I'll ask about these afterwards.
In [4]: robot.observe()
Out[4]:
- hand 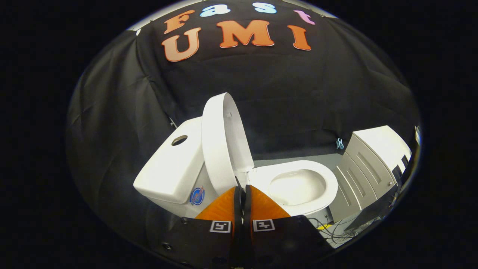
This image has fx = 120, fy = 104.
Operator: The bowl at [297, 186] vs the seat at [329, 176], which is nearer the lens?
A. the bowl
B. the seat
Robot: B
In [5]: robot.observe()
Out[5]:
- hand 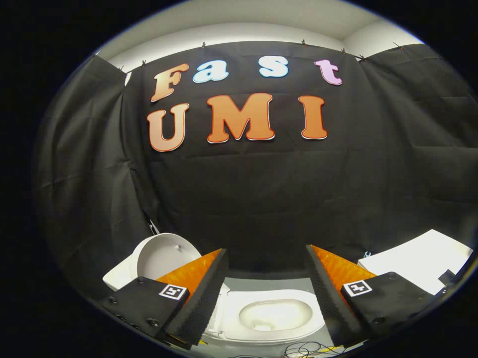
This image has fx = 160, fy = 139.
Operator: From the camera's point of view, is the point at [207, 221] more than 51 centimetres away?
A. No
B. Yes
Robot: B
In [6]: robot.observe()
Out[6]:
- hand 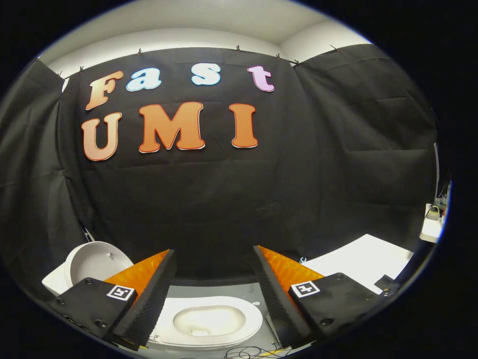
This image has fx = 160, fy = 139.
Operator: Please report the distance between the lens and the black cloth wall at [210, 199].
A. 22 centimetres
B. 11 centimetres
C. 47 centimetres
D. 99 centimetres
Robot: D
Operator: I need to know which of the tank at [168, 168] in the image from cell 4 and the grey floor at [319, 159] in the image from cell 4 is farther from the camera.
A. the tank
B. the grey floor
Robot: B
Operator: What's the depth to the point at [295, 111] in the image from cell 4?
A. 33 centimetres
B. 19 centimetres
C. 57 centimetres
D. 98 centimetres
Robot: D
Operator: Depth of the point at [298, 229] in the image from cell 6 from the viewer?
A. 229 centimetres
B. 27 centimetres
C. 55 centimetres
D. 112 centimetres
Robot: D
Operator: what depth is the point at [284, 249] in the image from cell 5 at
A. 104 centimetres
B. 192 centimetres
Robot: A
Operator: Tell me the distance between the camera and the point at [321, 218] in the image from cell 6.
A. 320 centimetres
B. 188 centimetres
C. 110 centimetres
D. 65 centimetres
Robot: C
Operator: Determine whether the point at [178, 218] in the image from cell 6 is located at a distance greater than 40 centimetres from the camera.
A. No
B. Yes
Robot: B
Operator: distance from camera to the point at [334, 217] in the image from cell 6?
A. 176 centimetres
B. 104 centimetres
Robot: B
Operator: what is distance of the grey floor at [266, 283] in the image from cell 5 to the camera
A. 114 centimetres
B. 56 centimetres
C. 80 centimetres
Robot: A
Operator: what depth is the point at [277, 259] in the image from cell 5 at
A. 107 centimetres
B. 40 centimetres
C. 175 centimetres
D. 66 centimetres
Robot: A
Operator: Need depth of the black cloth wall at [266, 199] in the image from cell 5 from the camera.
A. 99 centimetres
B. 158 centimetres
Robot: A
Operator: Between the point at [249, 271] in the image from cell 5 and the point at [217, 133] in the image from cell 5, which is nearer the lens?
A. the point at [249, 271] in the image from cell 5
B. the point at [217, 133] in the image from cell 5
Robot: B
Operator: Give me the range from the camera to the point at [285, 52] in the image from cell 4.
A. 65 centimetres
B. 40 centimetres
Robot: A
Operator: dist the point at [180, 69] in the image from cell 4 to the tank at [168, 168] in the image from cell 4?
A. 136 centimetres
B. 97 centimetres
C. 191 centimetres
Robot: B
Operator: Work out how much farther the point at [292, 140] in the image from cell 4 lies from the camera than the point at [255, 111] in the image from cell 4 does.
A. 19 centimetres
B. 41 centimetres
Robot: A
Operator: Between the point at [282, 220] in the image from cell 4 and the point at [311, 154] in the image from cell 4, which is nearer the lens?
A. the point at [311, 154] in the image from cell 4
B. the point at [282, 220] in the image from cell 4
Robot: B
